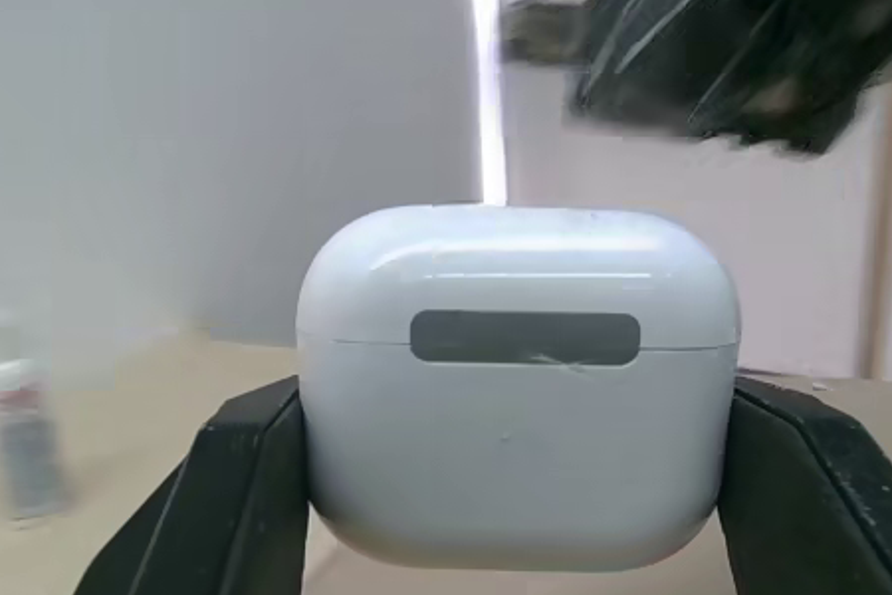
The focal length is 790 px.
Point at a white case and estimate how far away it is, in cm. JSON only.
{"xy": [518, 369], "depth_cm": 8.4}
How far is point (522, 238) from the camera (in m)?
0.084
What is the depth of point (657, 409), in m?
0.085
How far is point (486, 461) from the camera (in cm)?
8.7
